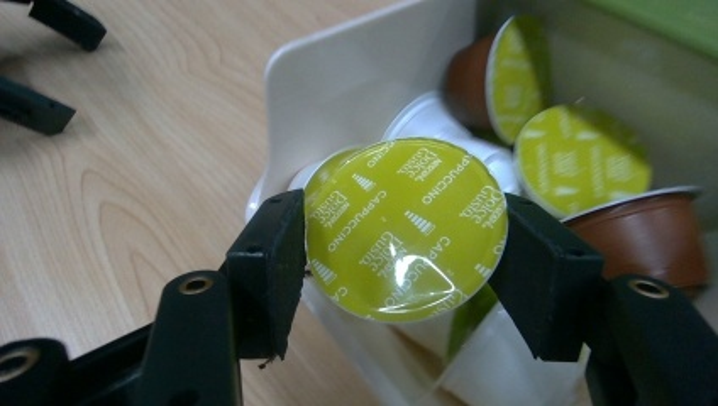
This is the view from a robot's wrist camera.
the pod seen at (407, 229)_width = 4.8 centimetres.
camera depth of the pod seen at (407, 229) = 8.6 centimetres.
